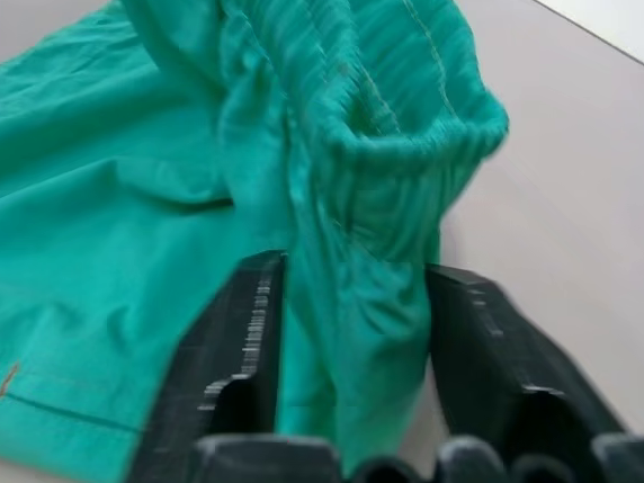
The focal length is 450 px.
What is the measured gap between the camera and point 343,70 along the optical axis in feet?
0.29

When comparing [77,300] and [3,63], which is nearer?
[77,300]

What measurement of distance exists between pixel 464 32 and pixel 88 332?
147 mm

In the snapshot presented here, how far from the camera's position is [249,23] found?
0.429ft

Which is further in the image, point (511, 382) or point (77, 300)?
point (77, 300)

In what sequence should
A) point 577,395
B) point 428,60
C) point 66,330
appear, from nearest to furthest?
point 577,395 → point 428,60 → point 66,330

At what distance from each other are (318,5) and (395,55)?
24mm

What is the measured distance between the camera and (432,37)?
0.09 m

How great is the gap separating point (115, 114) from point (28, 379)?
0.12 m

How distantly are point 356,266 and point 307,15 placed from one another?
0.06 meters

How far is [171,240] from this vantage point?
0.17 m

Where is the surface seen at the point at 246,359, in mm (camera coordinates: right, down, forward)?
(-11, 17, 62)

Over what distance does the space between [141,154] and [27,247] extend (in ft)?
0.20

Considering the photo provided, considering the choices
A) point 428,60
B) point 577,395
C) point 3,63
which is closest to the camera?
point 577,395

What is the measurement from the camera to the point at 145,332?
0.512ft

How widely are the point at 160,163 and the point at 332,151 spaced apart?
0.14 m

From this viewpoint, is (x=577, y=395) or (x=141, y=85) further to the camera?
(x=141, y=85)

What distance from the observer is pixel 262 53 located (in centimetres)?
12.9

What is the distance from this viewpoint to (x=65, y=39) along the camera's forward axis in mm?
231

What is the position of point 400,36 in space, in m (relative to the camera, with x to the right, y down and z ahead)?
(0.017, -0.045, 0.098)

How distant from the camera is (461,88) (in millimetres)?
85

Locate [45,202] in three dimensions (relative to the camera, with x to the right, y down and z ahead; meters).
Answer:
(-0.116, -0.017, 0.185)

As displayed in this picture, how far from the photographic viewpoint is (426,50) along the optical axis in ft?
0.31
